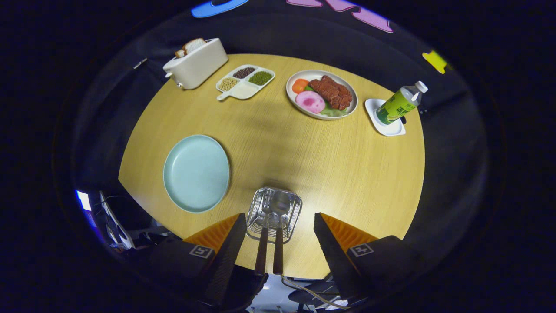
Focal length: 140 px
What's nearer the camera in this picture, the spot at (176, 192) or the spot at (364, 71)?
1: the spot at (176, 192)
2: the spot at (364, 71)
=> 1
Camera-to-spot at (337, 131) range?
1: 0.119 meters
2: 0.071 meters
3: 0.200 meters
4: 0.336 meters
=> 4
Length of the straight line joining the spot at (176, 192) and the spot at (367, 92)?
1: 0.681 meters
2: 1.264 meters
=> 1
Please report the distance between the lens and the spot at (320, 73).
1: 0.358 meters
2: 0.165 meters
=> 1
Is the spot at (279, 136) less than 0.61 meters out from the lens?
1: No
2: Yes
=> 2
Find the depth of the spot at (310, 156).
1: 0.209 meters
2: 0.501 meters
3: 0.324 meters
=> 3
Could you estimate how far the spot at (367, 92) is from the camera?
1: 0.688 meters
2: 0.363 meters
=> 2
